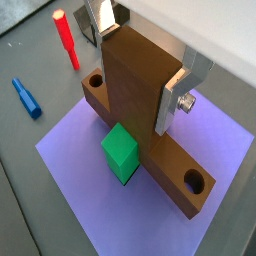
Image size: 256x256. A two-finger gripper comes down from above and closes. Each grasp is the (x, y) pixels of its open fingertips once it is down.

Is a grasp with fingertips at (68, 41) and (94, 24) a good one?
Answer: No

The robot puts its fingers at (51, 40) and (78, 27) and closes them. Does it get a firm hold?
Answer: Yes

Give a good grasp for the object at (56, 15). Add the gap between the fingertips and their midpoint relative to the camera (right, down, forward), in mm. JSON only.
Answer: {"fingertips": [[54, 38], [75, 29]], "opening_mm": 44, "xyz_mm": [-120, -144, 312]}

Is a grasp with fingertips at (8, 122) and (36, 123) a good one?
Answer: No

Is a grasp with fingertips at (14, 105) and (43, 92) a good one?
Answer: Yes

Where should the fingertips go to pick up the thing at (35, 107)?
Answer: [[18, 106], [35, 90]]

